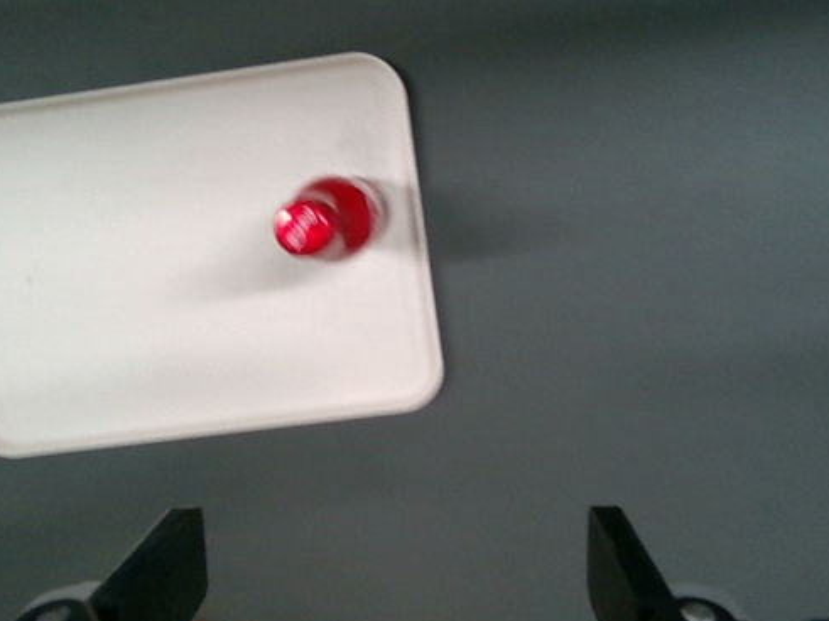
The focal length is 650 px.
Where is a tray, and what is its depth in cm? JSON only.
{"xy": [83, 296], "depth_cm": 49.3}
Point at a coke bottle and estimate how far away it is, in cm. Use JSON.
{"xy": [325, 218], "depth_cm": 30.8}
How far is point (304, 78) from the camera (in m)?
0.464
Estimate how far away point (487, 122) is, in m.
0.470
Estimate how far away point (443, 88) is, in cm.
46.7
